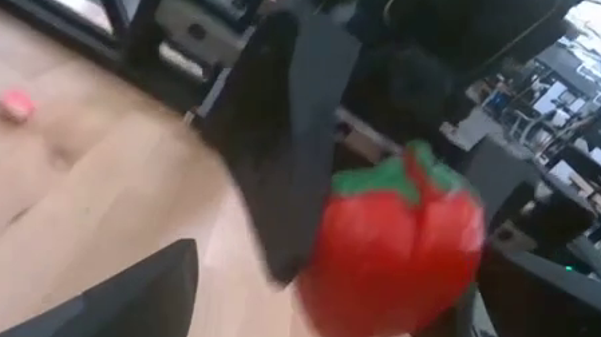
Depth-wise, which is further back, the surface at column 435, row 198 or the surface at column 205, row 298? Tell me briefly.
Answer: The surface at column 205, row 298, I'd say.
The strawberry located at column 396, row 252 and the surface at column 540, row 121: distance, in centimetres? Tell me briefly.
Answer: Estimated: 472.5 centimeters.
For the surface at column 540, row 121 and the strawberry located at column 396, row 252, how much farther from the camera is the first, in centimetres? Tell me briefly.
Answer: Looks like 412.2 centimeters.
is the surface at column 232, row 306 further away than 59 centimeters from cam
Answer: No.
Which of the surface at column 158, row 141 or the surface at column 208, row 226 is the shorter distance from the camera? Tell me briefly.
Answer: the surface at column 208, row 226
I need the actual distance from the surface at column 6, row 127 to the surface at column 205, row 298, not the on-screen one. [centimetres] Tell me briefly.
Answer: Close to 23.6 centimeters.
